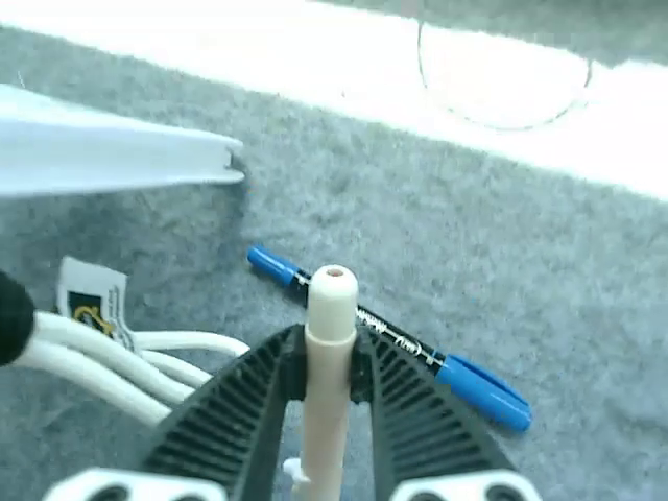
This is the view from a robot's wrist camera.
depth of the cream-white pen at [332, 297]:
11.4 centimetres.
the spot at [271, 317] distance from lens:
21.6 centimetres.
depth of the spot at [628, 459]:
18.9 centimetres.
